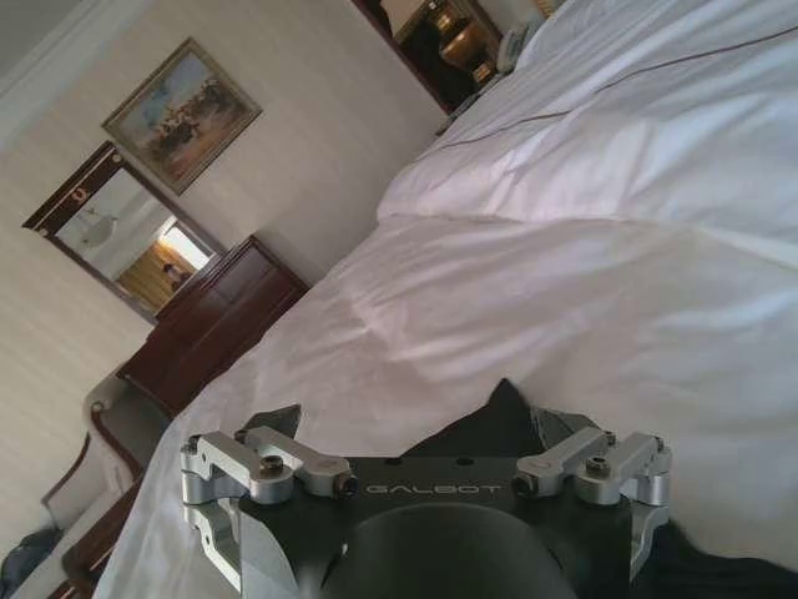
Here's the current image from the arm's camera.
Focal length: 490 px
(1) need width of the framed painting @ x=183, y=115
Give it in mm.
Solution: About 802 mm
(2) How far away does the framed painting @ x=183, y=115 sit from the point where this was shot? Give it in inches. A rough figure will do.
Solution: About 125 in
